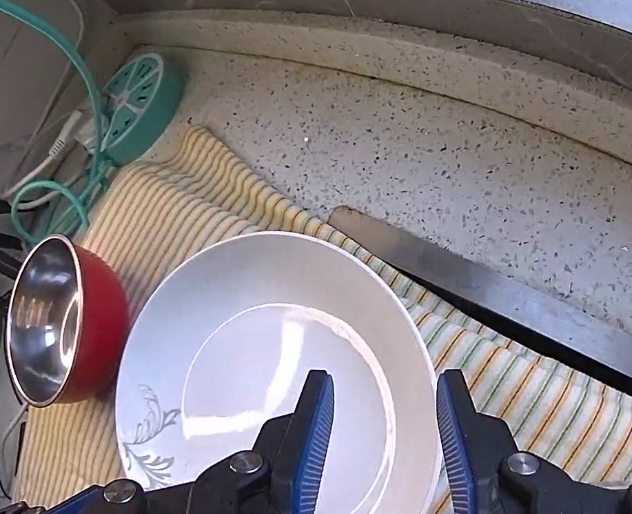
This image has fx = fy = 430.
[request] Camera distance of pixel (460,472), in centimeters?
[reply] 7.4 centimeters
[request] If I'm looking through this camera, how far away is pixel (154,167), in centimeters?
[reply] 32.1 centimeters
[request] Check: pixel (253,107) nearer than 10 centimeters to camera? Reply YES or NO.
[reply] NO
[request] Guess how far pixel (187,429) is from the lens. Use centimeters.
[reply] 22.5 centimeters
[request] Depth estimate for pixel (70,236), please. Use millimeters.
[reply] 389 millimeters
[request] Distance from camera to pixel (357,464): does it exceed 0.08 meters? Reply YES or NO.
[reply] YES
